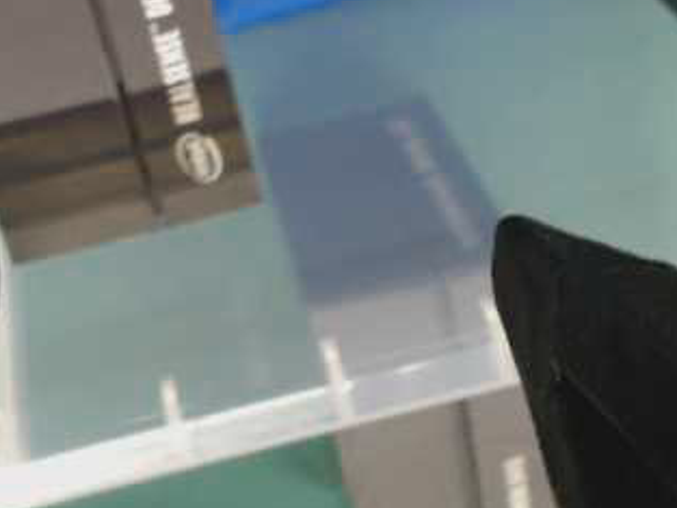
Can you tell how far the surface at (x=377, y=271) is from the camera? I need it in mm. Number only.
282
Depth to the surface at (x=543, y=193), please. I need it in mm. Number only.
295
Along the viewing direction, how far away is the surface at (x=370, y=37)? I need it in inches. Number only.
14.3
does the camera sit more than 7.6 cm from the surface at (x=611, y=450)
yes
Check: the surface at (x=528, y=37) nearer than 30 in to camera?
yes
